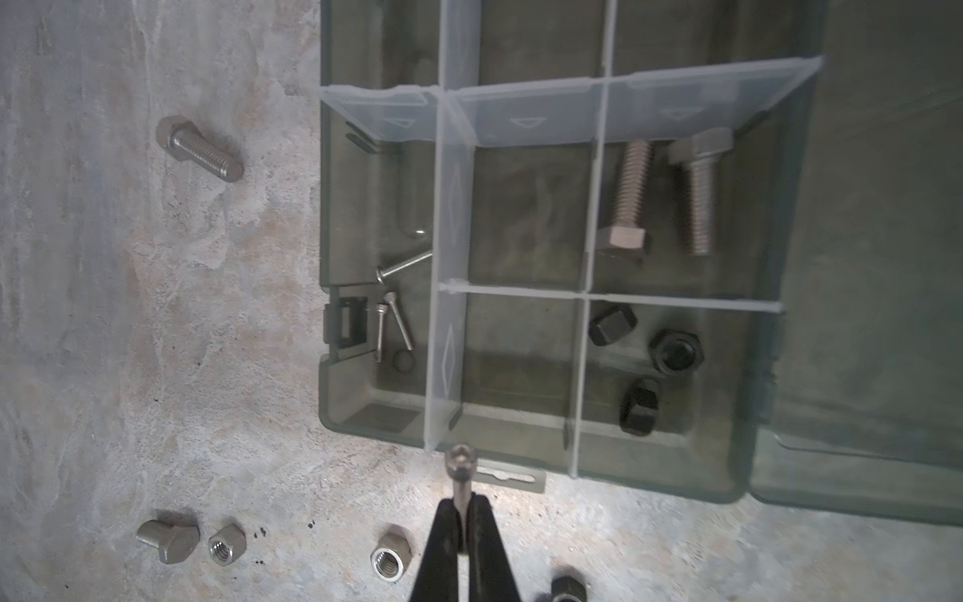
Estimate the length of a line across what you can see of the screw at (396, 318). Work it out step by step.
True span ≈ 3.6 cm
Opposite edges: (388, 292), (407, 348)
Span in the image = √((407 − 388)² + (348 − 292)²) = 59 px
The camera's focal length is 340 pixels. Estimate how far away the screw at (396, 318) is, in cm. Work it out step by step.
Depth = focal length × true span ÷ span in the image = 340 × 3.6 ÷ 59 = 20.7 cm
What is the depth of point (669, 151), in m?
0.156
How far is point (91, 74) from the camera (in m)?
0.260
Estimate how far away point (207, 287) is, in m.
0.254
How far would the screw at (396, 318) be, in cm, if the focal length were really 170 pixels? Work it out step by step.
Depth = focal length × true span ÷ span in the image = 170 × 3.6 ÷ 59 = 10.4 cm
